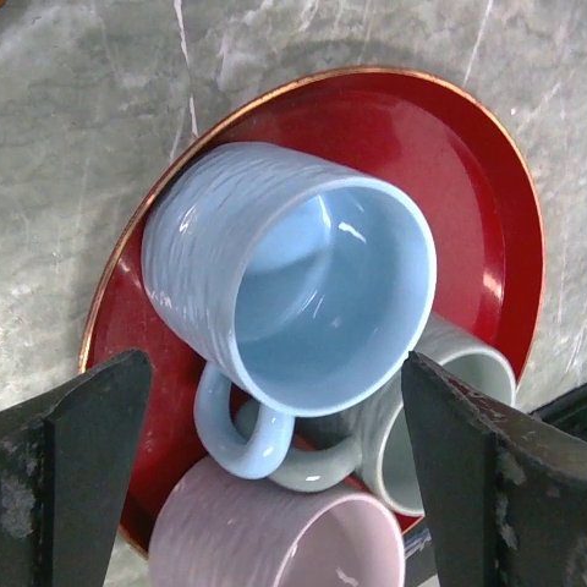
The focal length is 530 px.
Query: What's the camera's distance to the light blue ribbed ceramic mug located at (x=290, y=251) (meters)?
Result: The light blue ribbed ceramic mug located at (x=290, y=251) sits about 0.252 m away.
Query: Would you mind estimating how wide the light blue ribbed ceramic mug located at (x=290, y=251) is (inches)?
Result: Somewhere near 3.7 in.
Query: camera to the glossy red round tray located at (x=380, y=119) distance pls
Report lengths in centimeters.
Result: The depth is 27.8 cm.
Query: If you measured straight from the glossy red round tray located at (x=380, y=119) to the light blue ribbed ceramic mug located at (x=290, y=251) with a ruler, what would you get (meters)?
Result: Best guess: 0.090 m.
